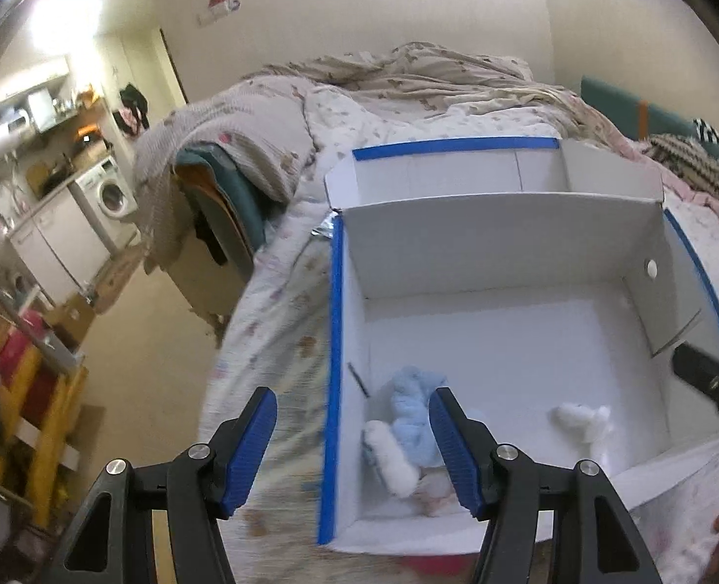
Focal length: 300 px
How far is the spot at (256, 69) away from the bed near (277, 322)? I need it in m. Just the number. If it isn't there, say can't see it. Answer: 1.503
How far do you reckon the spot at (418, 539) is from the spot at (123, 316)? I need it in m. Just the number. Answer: 1.834
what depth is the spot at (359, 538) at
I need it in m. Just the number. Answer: 0.120
